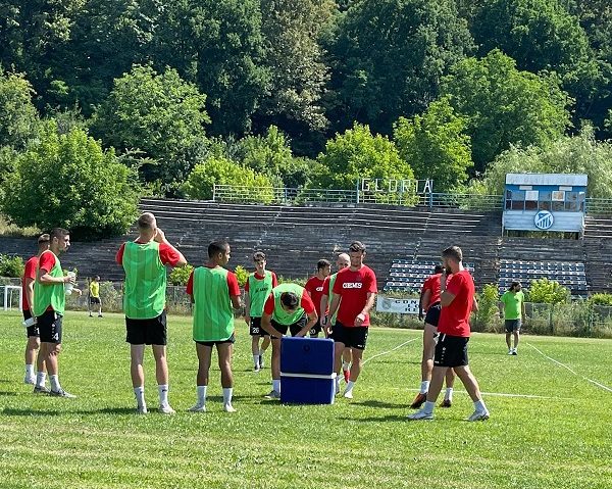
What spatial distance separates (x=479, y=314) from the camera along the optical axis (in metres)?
53.8

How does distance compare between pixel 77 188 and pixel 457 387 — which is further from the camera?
pixel 77 188

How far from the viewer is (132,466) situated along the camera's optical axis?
11.3m

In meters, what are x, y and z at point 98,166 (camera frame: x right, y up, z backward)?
(-11.51, 4.30, -74.19)

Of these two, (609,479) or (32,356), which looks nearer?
(609,479)

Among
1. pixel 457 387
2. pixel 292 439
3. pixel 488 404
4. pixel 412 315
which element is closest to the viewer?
pixel 292 439

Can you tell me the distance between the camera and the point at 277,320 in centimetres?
1834

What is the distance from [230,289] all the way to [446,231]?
58.0 meters

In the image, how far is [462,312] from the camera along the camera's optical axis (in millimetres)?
15695

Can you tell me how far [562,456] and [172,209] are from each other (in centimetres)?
6587

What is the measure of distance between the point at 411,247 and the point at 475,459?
58283 mm

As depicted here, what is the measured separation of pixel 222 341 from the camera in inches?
614

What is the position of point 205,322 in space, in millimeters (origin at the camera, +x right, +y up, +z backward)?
(-1168, -901, -15555)

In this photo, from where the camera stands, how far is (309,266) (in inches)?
2709

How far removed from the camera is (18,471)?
10.8m

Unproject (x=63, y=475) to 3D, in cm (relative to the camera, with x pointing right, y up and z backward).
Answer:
(-194, -185, -1072)

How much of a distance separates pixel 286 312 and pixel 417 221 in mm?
56744

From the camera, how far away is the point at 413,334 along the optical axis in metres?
47.5

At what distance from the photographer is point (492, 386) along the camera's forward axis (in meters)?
22.0

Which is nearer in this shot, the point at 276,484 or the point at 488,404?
the point at 276,484

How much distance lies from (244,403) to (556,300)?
4087cm

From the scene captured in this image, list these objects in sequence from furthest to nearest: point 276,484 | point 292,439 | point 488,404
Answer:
point 488,404
point 292,439
point 276,484

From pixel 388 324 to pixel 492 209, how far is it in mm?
23826
